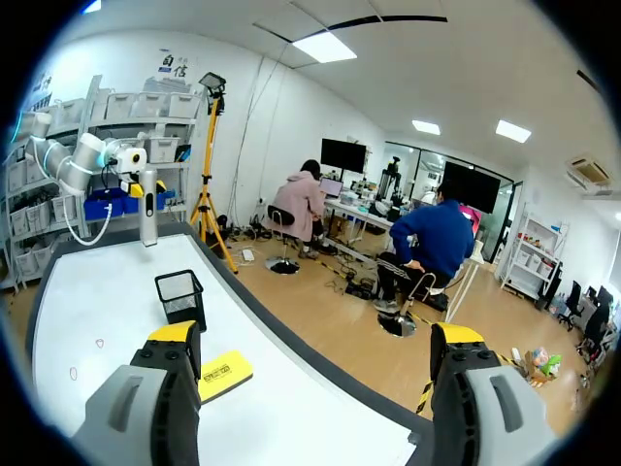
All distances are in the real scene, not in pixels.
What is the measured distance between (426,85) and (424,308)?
117.21 inches

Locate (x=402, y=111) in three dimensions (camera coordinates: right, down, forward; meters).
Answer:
(1.761, -2.577, 3.321)

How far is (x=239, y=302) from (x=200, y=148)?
2.408m

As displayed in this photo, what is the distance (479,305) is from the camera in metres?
2.035

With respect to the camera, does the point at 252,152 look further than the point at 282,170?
No

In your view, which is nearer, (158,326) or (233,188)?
(158,326)

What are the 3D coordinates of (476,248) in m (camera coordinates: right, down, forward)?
(1.341, 0.086, 1.315)

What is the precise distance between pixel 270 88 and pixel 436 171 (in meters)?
4.592

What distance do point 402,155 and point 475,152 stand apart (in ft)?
7.153

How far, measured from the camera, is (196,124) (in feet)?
5.364

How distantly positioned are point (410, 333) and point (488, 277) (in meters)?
3.266

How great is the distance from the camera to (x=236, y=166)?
2.564 meters

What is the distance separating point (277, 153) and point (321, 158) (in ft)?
2.703

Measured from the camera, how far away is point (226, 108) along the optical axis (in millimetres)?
2091

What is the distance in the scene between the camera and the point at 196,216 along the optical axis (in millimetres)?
1871

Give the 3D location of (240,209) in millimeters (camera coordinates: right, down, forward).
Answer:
(-1113, -420, 2858)

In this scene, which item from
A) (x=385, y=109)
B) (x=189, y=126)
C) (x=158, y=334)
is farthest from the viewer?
(x=385, y=109)

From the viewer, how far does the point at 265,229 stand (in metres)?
2.935

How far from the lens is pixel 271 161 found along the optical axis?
2.954 meters

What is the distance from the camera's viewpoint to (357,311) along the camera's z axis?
168.0 cm

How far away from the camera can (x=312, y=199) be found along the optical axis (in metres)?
1.886

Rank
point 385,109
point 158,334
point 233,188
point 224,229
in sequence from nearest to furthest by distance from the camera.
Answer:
point 158,334 → point 224,229 → point 233,188 → point 385,109

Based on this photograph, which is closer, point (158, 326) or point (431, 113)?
point (158, 326)
